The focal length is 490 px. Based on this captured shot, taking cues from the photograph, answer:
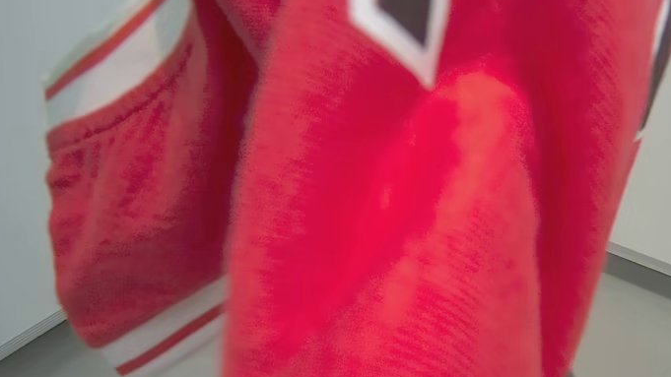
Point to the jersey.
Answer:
[407, 208]

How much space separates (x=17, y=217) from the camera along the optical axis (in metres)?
0.627

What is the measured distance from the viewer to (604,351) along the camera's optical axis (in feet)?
2.125

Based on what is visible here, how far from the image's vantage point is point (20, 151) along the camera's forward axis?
0.614 meters

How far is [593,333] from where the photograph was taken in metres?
0.677

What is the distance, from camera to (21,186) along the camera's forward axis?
2.046 feet

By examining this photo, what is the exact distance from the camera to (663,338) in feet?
2.125

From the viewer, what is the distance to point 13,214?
624 mm

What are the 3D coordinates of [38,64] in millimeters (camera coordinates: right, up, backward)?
(-308, 128, -607)

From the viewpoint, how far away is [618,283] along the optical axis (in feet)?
2.509

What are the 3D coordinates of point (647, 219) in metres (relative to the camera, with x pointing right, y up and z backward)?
(0.466, -0.039, -0.651)
